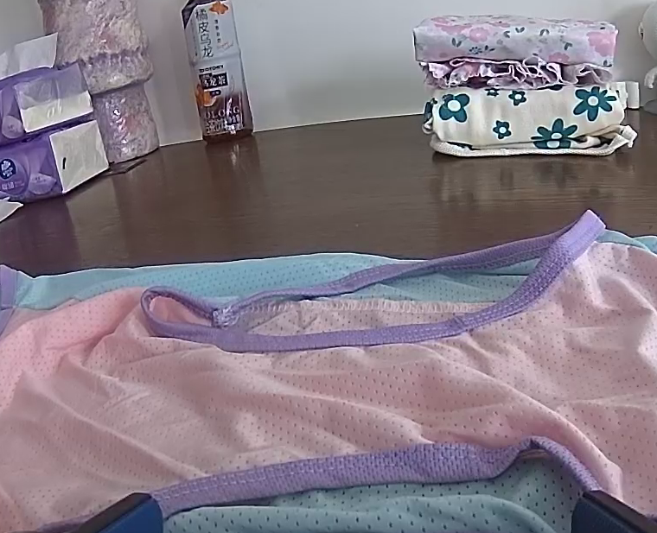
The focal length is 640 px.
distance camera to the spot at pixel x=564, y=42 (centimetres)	47.4
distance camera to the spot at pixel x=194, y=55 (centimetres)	74.2
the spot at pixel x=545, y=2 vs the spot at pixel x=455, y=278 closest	spot at pixel x=455, y=278
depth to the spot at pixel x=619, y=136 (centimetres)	47.0
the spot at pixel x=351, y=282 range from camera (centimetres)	30.4
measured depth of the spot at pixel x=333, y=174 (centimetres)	52.0
